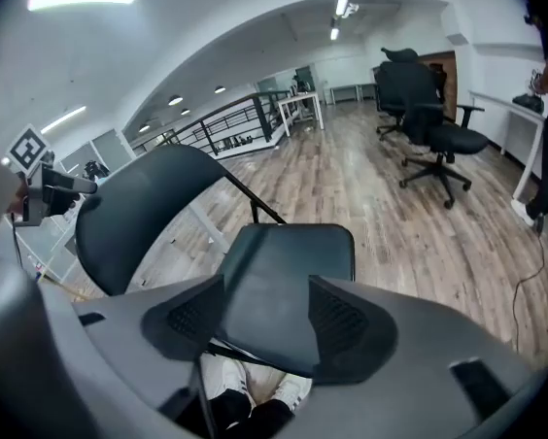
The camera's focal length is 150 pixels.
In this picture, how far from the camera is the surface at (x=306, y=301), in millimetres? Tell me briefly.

The depth of the surface at (x=306, y=301) is 314 mm.

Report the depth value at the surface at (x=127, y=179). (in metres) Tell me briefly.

The camera sees the surface at (x=127, y=179) at a depth of 0.235 m.

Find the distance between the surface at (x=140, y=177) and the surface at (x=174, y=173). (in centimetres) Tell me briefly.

The distance from the surface at (x=140, y=177) to the surface at (x=174, y=173) is 8.6 cm.

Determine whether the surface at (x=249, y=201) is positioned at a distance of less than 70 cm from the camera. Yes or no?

No

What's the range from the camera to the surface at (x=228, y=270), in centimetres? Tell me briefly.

Measured from the camera, the surface at (x=228, y=270) is 43.0 cm away.

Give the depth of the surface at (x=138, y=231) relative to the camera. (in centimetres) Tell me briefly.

From the viewpoint of this photo, the surface at (x=138, y=231) is 25.3 cm away.

